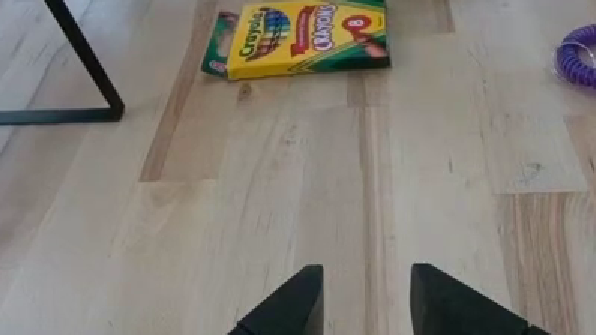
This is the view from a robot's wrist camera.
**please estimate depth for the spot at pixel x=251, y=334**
0.071 metres

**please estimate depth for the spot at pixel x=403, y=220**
0.214 metres

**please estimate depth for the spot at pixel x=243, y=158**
0.257 metres

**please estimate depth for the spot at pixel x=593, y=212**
0.200 metres

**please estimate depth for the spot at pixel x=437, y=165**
0.232 metres

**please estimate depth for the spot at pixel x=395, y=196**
0.224 metres

